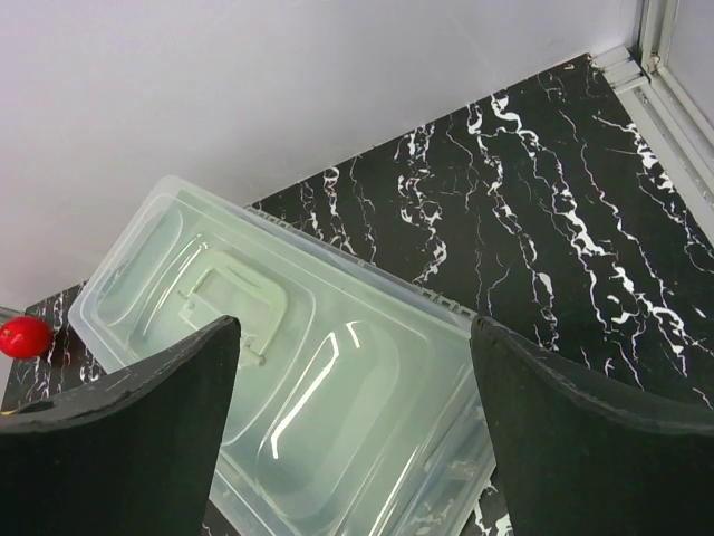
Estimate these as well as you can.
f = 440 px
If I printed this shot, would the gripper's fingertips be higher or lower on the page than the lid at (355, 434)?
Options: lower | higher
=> higher
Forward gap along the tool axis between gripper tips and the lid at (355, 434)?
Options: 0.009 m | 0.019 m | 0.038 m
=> 0.019 m
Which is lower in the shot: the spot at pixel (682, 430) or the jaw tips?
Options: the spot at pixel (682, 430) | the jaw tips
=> the spot at pixel (682, 430)
